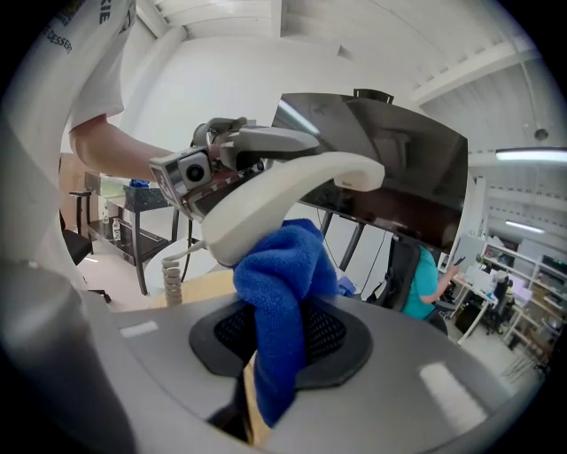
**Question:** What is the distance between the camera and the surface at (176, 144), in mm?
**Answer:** 948 mm.

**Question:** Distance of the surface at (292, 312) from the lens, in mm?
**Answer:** 81 mm.

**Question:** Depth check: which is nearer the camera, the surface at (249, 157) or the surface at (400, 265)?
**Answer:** The surface at (249, 157).

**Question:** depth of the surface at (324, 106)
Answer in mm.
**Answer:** 608 mm.

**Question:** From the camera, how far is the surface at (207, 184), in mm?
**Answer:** 138 mm.

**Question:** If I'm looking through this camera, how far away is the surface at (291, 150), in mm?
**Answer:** 99 mm.

